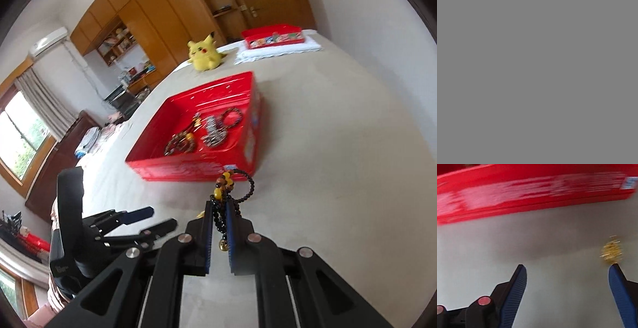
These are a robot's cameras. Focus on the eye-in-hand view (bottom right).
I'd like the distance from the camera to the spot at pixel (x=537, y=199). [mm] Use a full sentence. In camera coordinates, the spot at pixel (x=537, y=199) has a depth of 149 mm.
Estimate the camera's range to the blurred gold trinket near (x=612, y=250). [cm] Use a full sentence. The camera is separated from the blurred gold trinket near (x=612, y=250) by 14.9 cm.
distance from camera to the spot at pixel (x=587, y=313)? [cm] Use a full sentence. The spot at pixel (x=587, y=313) sits 13.3 cm from the camera.
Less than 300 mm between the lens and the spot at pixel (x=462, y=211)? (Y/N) Y
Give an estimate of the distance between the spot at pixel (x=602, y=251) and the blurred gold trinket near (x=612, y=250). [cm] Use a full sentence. The distance from the spot at pixel (x=602, y=251) to the blurred gold trinket near (x=612, y=250) is 1.0 cm.
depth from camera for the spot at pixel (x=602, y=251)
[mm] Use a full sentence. Along the camera's viewing axis, the spot at pixel (x=602, y=251) is 152 mm out.
